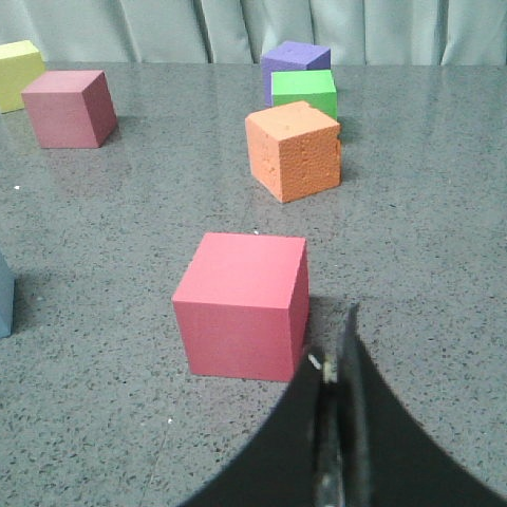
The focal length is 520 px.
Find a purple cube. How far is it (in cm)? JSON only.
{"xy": [292, 55], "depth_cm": 58.1}
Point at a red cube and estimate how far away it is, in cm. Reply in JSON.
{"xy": [240, 300], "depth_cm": 26.7}
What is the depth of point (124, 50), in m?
0.75
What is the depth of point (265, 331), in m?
0.27
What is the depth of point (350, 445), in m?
0.08
